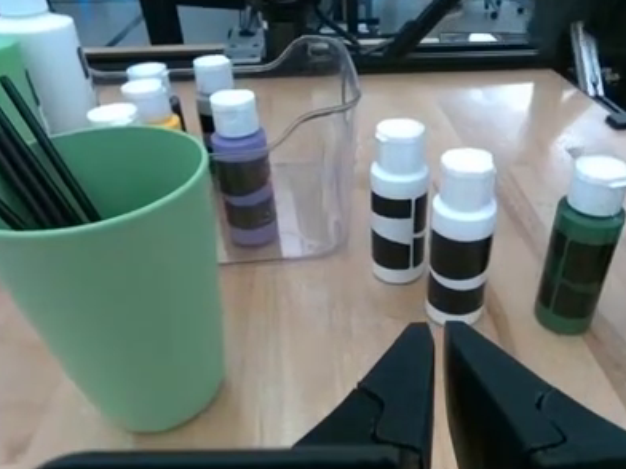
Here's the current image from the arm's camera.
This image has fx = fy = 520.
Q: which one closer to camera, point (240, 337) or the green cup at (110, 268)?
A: the green cup at (110, 268)
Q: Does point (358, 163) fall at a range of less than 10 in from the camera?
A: no
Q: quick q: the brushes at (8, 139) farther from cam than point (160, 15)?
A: no
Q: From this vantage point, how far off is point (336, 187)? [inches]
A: 13.2 in
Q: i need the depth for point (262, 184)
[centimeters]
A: 32.5 cm
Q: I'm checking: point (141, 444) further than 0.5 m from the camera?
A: no
